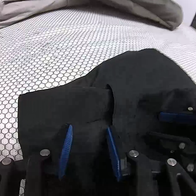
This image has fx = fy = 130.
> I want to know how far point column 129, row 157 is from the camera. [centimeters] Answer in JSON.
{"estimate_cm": 7.8}
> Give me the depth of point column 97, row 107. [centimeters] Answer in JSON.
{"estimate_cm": 15.2}
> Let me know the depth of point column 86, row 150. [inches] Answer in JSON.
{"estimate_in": 4.9}
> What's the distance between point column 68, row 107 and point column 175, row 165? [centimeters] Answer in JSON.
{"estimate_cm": 12.4}
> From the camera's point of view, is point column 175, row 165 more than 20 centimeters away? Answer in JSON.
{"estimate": false}
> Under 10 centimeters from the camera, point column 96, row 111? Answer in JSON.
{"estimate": false}
